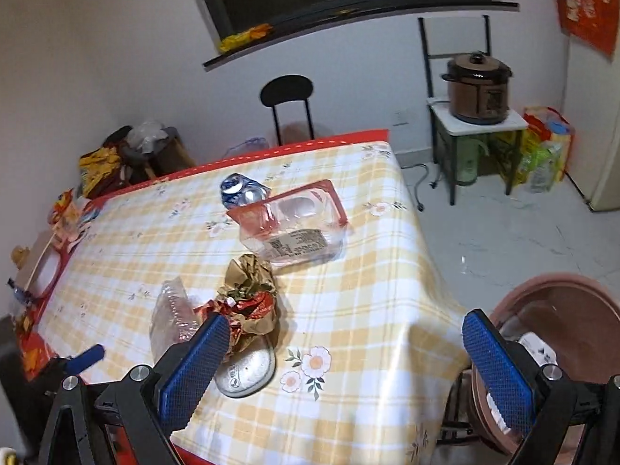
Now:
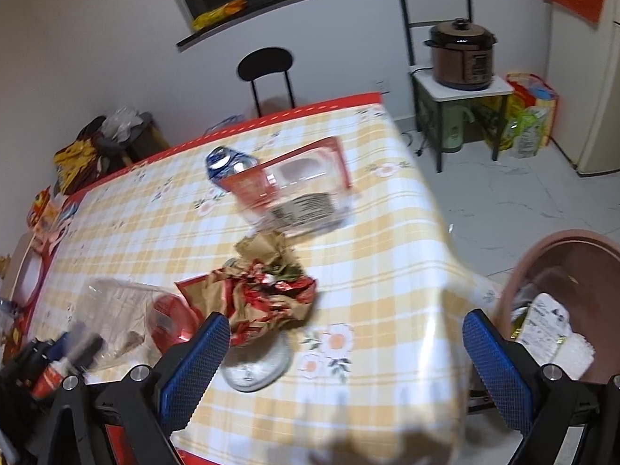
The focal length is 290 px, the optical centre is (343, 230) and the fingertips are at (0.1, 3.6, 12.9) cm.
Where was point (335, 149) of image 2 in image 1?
[328, 190]
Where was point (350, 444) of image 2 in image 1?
[315, 454]
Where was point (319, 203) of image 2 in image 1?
[312, 238]
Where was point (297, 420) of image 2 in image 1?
[273, 427]
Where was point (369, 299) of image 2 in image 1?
[347, 328]
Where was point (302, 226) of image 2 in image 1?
[298, 256]
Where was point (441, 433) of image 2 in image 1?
[396, 455]
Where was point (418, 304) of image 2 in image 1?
[388, 336]
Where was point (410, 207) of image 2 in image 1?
[394, 247]
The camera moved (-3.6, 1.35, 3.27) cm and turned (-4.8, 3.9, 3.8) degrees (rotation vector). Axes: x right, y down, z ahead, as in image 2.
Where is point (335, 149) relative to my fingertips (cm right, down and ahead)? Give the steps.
In image 1: (328, 190)
Lens distortion: small
With the camera's turn undone = (328, 190) rotated by (4.8, -3.9, -3.8) degrees = (304, 166)
Disparity in x = 304 − 335 = -31 px
Pixels from centre = 304 − 343 = -39 px
Depth = (focal length × move right − pixels from centre × move ahead) ÷ disparity = (290 × (-3.6) − (-39) × 3.27) ÷ (-31) = (-1044 − (-127.53)) ÷ (-31) = -916.47 ÷ (-31) = 29.6 cm
Right of the camera ≈ -0.9 cm
Down from the camera ≈ -8.6 cm
From the fingertips = (right, down, depth) − fingertips = (-0.9, -8.6, 29.6) − (0.1, 3.6, 12.9) = (-1.0, -12.2, 16.7) cm
Between the fingers? no
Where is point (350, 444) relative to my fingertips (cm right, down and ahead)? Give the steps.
In image 1: (315, 454)
Lens distortion: too large to triangulate
Estimated depth ≈ 20.7 cm
Right of the camera ≈ 0.6 cm
Down from the camera ≈ 19.3 cm
From the fingertips = (right, down, depth) − fingertips = (0.6, 19.3, 20.7) − (0.1, 3.6, 12.9) = (0.5, 15.7, 7.8) cm
Between the fingers? no
